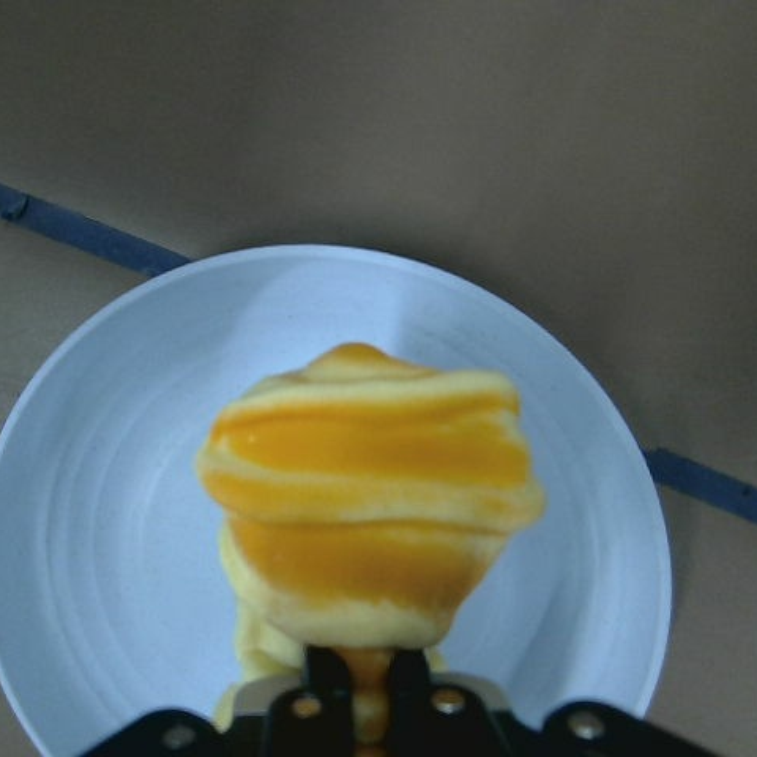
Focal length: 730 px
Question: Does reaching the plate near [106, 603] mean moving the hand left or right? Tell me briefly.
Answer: To line up with the plate near [106, 603], the gripper must shift left.

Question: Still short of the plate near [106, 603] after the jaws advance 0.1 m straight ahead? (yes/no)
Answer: no

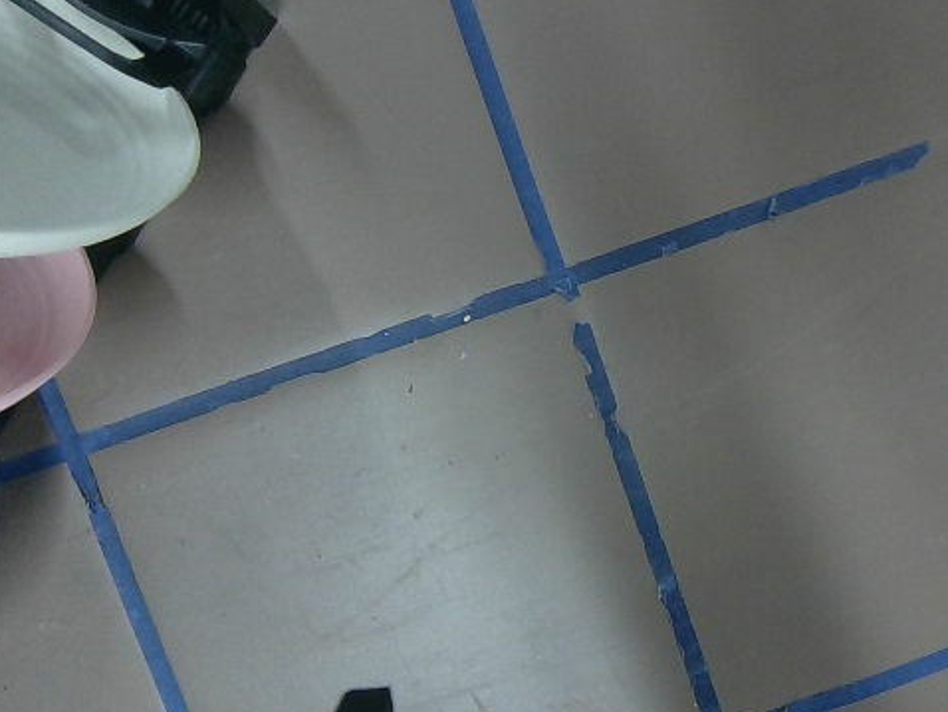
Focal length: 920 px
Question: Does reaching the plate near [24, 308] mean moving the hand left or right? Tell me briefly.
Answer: To line up with the plate near [24, 308], the gripper must shift left.

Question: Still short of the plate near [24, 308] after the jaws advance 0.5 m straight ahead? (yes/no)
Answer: no

